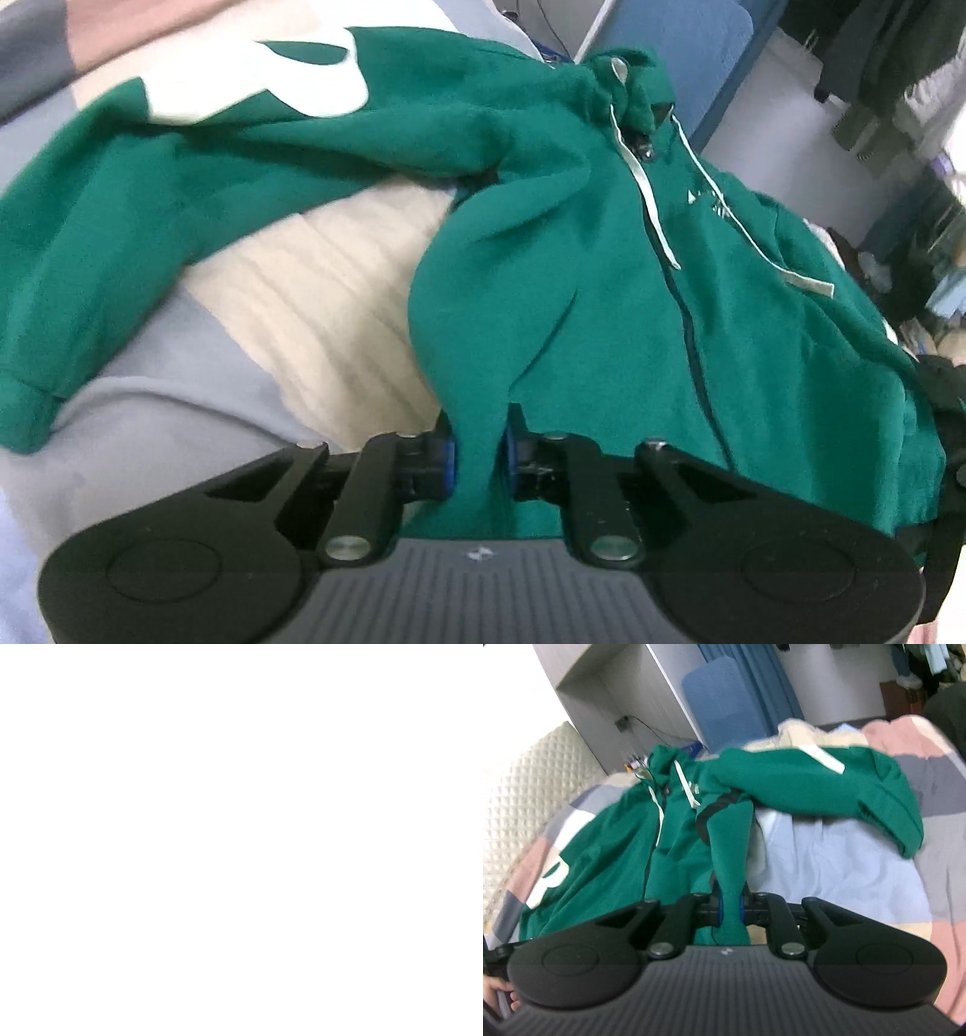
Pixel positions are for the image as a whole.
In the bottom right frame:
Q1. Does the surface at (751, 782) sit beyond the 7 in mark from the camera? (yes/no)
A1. yes

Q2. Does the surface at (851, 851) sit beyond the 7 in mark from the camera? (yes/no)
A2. yes

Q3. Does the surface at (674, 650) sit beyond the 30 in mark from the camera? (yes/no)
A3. yes

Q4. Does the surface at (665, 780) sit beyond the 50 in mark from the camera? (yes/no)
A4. no

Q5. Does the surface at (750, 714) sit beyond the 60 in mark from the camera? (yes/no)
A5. no

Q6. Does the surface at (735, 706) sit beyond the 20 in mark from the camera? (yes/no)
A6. yes

